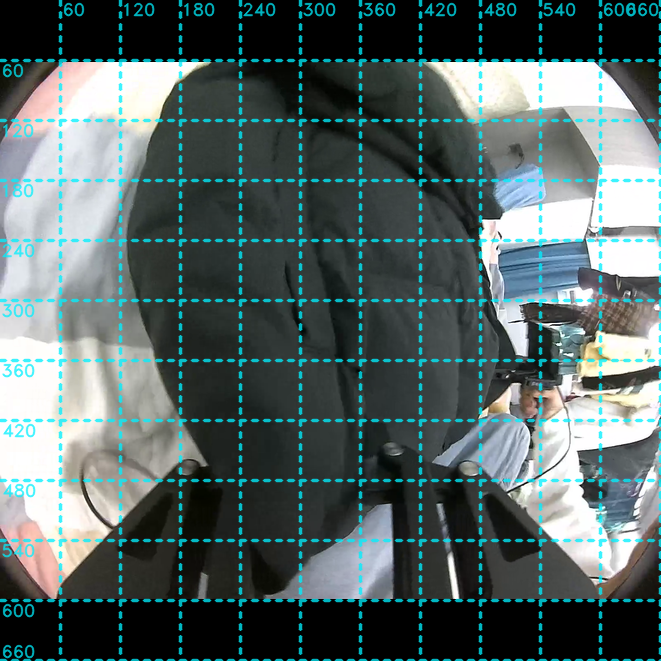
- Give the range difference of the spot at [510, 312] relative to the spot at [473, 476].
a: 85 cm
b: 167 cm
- b
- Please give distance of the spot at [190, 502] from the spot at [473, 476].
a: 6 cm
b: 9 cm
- b
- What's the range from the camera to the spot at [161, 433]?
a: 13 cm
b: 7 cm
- a
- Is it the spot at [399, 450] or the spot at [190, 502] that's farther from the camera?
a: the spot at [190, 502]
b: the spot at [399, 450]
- b
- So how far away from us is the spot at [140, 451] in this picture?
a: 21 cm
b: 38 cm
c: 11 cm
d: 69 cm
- c
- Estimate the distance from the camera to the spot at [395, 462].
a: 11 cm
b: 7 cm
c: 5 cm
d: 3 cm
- b
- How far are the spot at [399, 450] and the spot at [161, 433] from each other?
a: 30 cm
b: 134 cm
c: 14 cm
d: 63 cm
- c
